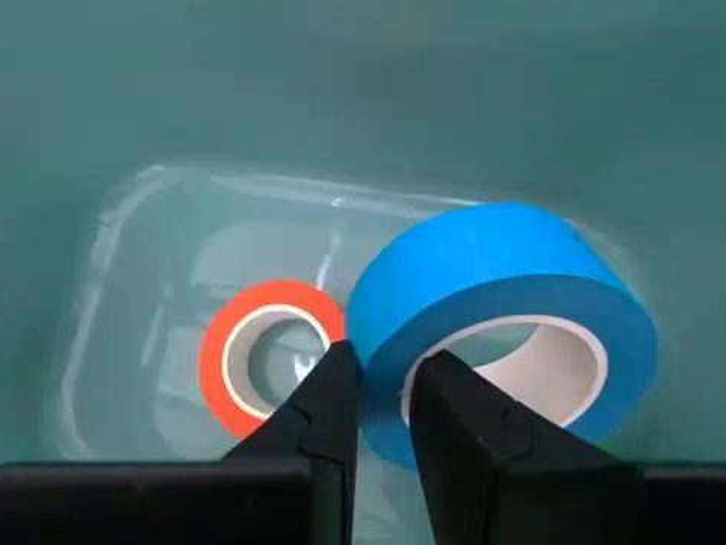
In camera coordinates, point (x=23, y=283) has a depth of 19 cm.
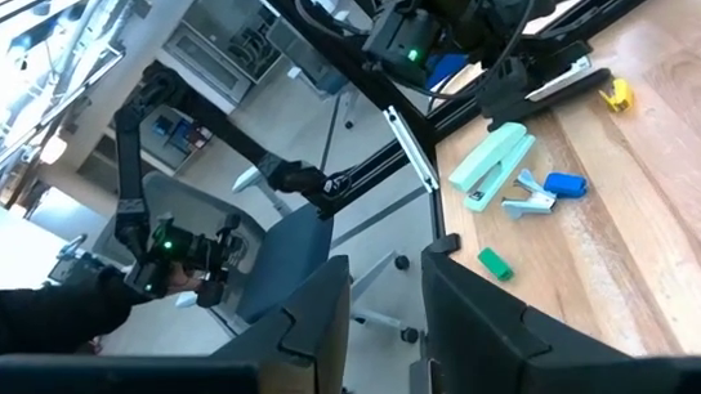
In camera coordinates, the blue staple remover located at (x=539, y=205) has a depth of 45 cm.
